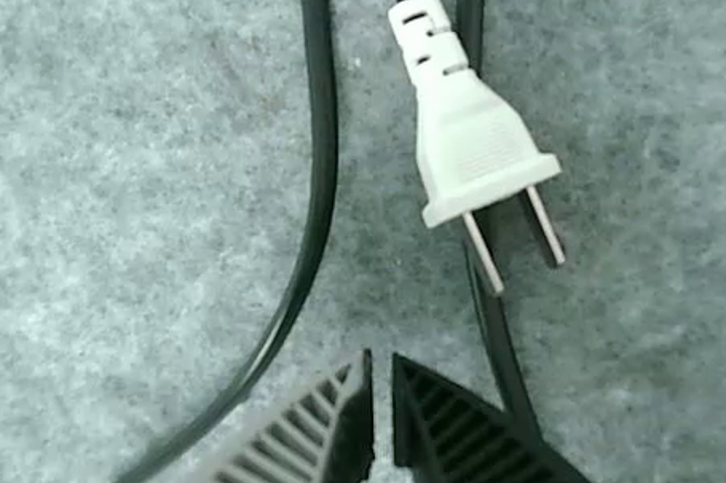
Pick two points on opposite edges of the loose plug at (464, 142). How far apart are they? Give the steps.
True span ~ 1.7 cm
Endpoints: (415, 151), (529, 132)
Span in the image = sqrt((529 - 415)**2 + (151 - 132)**2) = 116 px
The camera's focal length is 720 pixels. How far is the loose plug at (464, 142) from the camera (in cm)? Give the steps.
Depth = focal length * true span / span in the image = 720 * 1.7 / 116 = 10.6 cm
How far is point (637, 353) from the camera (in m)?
0.118
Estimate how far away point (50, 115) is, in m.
0.124
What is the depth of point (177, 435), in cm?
12.6
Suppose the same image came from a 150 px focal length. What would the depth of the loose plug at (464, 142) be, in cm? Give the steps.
Depth = focal length * true span / span in the image = 150 * 1.7 / 116 = 2.2 cm
